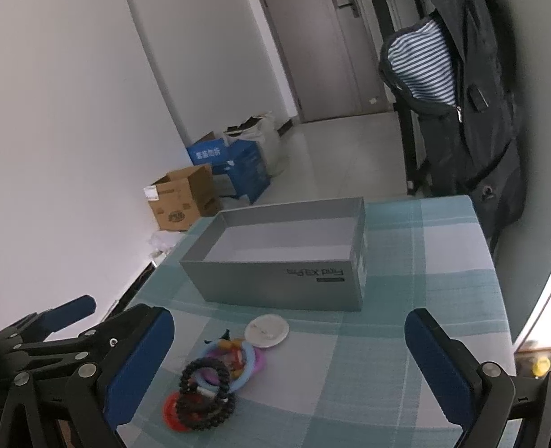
the white round disc z-depth (mm):
247
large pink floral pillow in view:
No.
